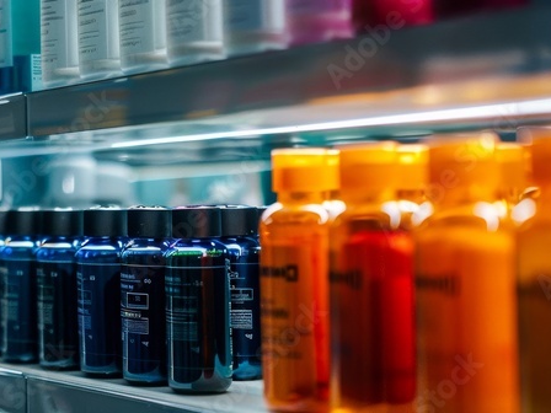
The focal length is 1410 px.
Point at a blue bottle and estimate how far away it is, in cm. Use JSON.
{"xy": [197, 302], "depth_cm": 71.7}
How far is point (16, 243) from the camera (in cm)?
83.5
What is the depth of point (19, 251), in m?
0.828
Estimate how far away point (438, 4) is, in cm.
57.9
